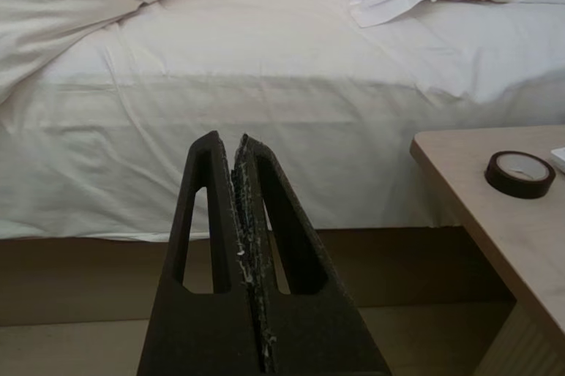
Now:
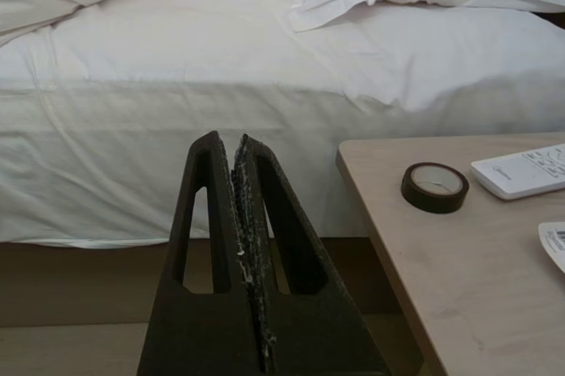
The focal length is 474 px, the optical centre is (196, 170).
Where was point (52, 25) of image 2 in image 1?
[118, 23]
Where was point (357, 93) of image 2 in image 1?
[428, 86]
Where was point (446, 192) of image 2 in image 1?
[531, 178]
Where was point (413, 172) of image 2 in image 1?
[498, 160]
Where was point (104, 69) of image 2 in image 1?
[180, 64]
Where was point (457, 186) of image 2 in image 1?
[544, 173]
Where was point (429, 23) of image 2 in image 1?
[490, 19]
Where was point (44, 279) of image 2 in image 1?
[94, 275]
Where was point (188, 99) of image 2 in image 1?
[264, 93]
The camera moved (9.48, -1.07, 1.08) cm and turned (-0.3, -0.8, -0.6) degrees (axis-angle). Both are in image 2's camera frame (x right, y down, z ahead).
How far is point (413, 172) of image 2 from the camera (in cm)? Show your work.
Match in image 1: (498, 160)
Lens distortion: small
Without the rotation = (498, 160) rotated by (0.3, 0.8, 0.6) degrees = (508, 161)
Disparity in x = 508 - 413 = 95 px
Pixels from centre = 508 - 196 = 312 px
Depth = (focal length · move right - pixels from centre · move ahead) / disparity = (474 · 9.48 - 312 · 1.08) / 95 = (4493.52 - 336.96) / 95 = 4156.56 / 95 = 43.8 cm
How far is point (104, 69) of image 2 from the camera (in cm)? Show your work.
Match in image 1: (180, 64)
Lens distortion: small
Without the rotation = (180, 64) rotated by (0.3, 0.8, 0.6) degrees = (188, 61)
Disparity in x = 188 - 104 = 84 px
Pixels from centre = 188 - 196 = -8 px
Depth = (focal length · move right - pixels from centre · move ahead) / disparity = (474 · 9.48 - (-8) · 1.08) / 84 = (4493.52 - (-8.64)) / 84 = 4502.16 / 84 = 53.6 cm
